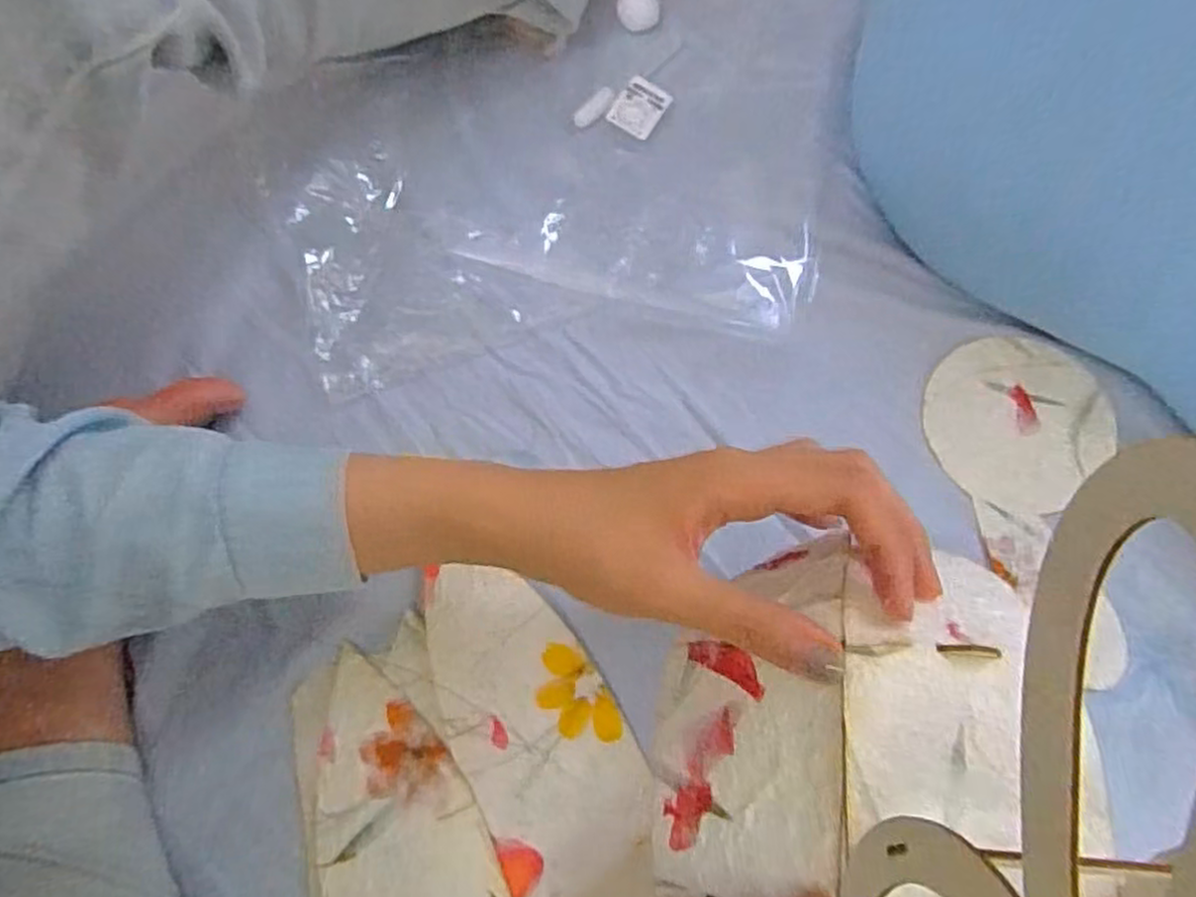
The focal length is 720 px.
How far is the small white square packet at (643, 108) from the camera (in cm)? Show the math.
Endpoints: (654, 84), (623, 131)
True size ≈ 3.8 cm
Apparent size = √((654 − 623)² + (131 − 84)²) = 56 px
Depth = focal length × true size ÷ apparent size = 720 × 3.8 ÷ 56 = 48.9 cm
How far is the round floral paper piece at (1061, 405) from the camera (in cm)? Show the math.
Endpoints: (921, 425), (1116, 425)
True size ≈ 11.8 cm
Apparent size = 1116 − 921 = 195 px
Depth = focal length × true size ÷ apparent size = 720 × 11.8 ÷ 195 = 43.6 cm
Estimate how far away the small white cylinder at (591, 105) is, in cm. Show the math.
Endpoints: (575, 126), (613, 90)
True size ≈ 3.5 cm
Apparent size = √((613 − 575)² + (126 − 90)²) = 52 px
Depth = focal length × true size ÷ apparent size = 720 × 3.5 ÷ 52 = 48.5 cm
